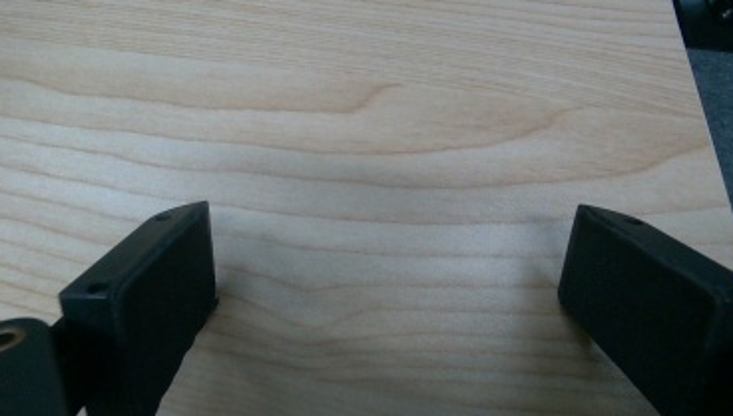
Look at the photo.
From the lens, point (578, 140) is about 12.5 cm away.
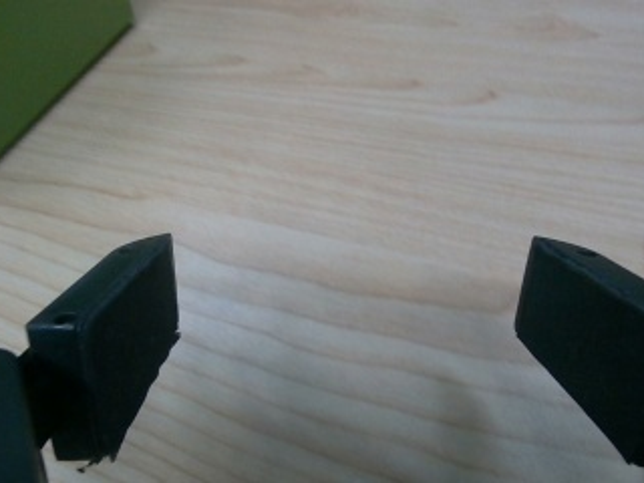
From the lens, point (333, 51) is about 21.7 cm away.
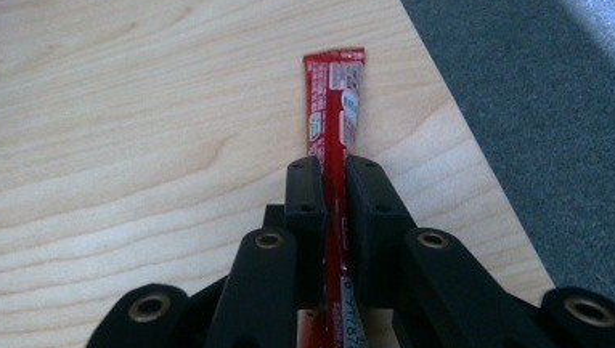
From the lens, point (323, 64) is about 14.6 cm away.
